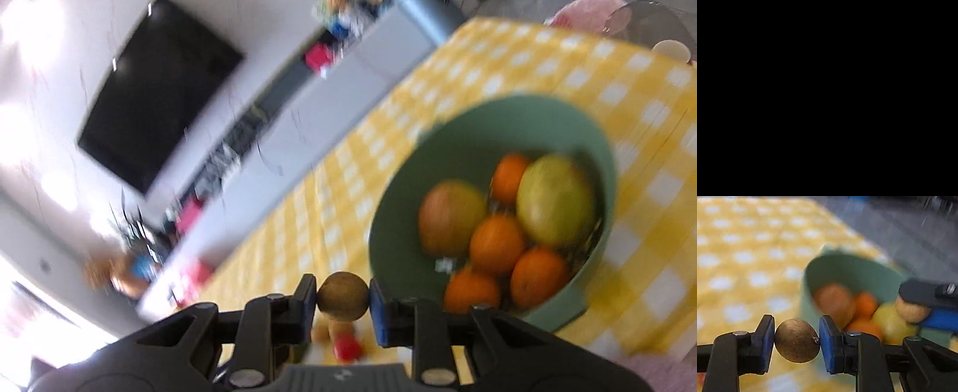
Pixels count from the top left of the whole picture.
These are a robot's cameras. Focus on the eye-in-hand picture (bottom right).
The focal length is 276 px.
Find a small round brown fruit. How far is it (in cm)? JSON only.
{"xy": [796, 345], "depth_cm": 13.3}
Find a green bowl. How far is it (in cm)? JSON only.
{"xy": [850, 268], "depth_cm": 38.6}
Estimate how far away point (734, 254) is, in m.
0.44
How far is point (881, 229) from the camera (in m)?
2.06
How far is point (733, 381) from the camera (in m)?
0.07
